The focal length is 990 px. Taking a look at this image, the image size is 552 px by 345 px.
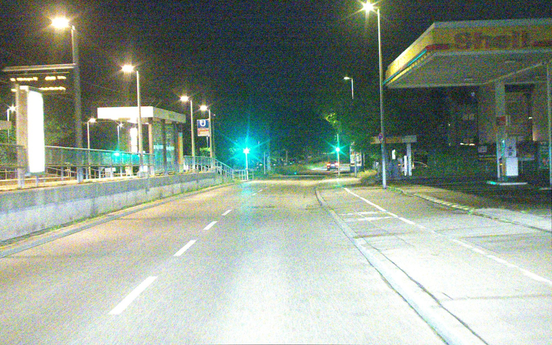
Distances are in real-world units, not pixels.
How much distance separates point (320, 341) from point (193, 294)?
11.0 feet

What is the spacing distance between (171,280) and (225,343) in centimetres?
465

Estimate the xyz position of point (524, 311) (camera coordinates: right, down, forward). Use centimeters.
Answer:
(219, 124, 865)

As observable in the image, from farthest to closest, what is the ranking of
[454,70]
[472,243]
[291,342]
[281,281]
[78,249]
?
[454,70] → [78,249] → [472,243] → [281,281] → [291,342]

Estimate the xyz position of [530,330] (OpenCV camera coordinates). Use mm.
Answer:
(2049, 1280, 7877)

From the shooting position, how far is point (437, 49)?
31.8 metres

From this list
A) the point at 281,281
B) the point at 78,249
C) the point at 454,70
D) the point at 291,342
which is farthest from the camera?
the point at 454,70

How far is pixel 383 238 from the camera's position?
17.8 meters

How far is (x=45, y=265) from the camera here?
601 inches

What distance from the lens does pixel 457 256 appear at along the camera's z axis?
13.5 m

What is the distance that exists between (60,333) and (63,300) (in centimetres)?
225

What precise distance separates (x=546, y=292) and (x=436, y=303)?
45.1 inches

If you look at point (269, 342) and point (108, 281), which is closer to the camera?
point (269, 342)

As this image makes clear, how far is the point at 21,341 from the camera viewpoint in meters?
8.56

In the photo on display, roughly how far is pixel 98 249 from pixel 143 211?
12.6 meters

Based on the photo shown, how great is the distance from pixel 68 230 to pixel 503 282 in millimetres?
12658

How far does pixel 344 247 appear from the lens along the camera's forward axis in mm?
17171

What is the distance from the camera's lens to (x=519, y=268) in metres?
11.8

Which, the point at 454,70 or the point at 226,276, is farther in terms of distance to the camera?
the point at 454,70

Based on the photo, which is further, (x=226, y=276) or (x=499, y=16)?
(x=499, y=16)

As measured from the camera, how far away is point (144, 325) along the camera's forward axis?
9.16 metres

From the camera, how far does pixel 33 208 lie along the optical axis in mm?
19304

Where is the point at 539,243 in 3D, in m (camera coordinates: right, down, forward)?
(3.93, 1.10, 14.58)
